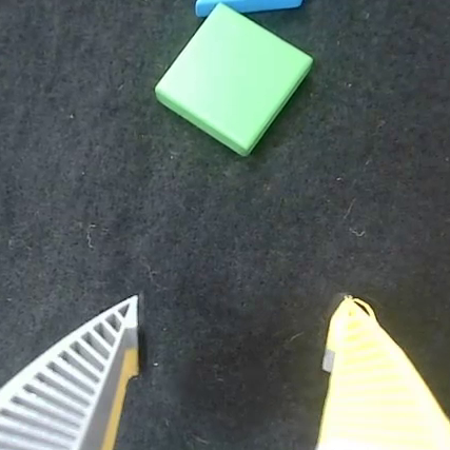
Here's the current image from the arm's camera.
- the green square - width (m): 0.036
